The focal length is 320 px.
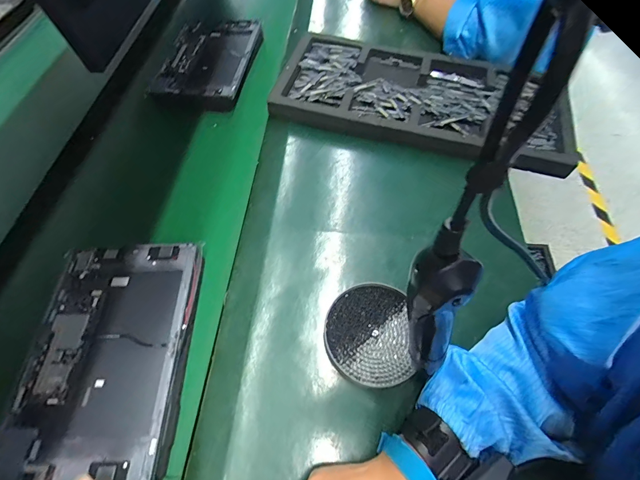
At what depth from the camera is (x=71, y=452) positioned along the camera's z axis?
0.312m

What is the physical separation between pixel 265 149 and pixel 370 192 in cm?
18.6

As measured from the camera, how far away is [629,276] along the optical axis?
0.216m

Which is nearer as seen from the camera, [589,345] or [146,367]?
[589,345]

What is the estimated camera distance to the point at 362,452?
322mm

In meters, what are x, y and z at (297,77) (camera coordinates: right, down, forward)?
(-0.041, -0.302, 0.594)

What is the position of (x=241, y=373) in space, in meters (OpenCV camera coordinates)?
(-0.087, 0.148, 0.356)

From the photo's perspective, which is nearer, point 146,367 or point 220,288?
point 146,367

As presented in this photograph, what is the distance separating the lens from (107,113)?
0.584 metres

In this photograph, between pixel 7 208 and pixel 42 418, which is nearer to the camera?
pixel 42 418

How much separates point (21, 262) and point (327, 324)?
1.480 feet

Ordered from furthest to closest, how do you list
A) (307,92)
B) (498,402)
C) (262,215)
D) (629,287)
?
(307,92)
(262,215)
(498,402)
(629,287)

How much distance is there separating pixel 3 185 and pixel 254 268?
1.794ft

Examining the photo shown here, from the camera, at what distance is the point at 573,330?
24.0cm

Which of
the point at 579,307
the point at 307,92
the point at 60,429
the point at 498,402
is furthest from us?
the point at 307,92

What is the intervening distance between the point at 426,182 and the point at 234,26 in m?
0.558

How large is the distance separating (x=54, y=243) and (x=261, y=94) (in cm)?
42.1

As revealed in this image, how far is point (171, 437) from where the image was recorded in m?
0.323

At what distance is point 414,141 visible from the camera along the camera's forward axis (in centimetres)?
50.3

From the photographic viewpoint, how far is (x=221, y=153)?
1.767 feet

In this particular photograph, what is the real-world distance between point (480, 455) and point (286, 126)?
0.499 metres

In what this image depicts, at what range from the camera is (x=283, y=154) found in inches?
20.73

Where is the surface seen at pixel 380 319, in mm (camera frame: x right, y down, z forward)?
(71, 94, 377)
